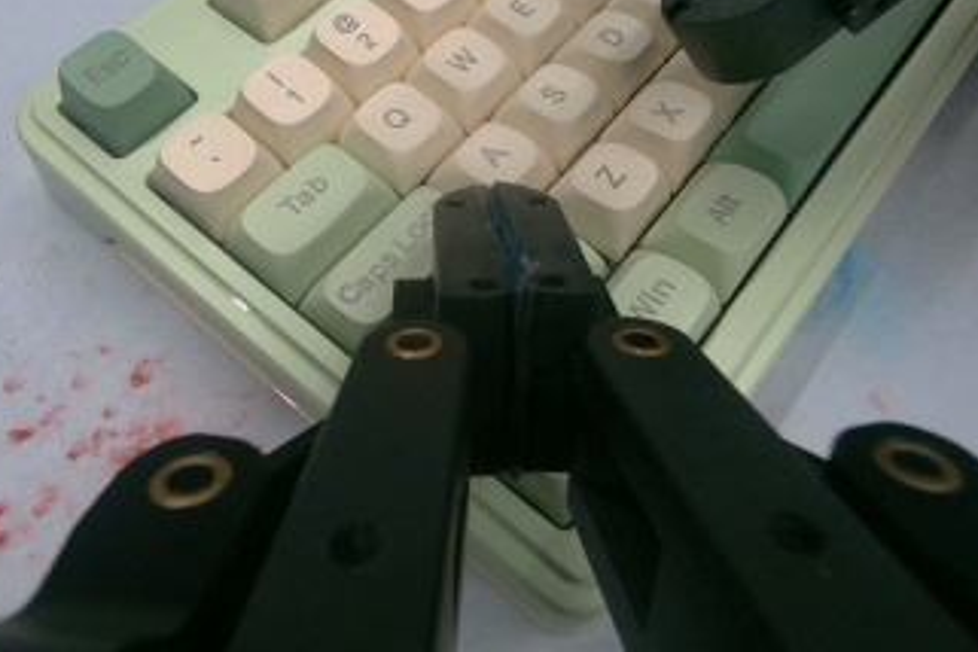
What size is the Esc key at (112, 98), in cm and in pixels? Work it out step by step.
Actual size: about 1.9 cm
Edge pixels: (82, 132), (152, 55)
Size in pixels = sqrt((152 - 82)^2 + (132 - 55)^2) = 104 px
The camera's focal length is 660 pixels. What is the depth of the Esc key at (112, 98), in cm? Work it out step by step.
Depth = focal length * actual size / size in pixels = 660 * 1.9 / 104 = 12.1 cm
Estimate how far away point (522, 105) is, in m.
0.122
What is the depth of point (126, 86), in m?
0.119
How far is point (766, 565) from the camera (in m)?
0.049
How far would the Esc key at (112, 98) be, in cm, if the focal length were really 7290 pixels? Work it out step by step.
Depth = focal length * actual size / size in pixels = 7290 * 1.9 / 104 = 133.2 cm
